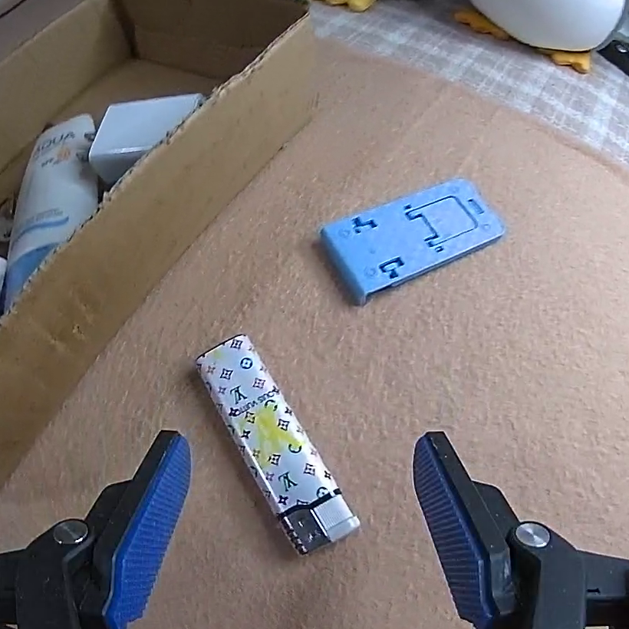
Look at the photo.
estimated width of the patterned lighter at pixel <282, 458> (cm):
2
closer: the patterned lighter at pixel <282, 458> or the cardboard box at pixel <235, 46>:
patterned lighter
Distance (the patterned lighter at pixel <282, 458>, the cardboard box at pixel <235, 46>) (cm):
22
